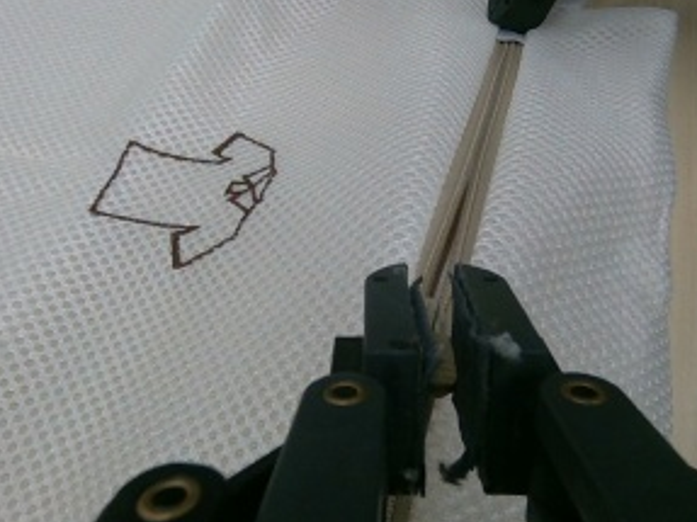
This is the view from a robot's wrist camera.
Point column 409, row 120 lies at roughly 21.9 centimetres from the camera.
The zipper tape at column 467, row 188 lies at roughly 19.3 centimetres from the camera.
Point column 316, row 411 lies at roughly 6.9 centimetres from the camera.
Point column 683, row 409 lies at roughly 15.3 centimetres from the camera.
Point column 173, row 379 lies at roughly 16.2 centimetres from the camera.
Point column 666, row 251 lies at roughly 18.1 centimetres from the camera.
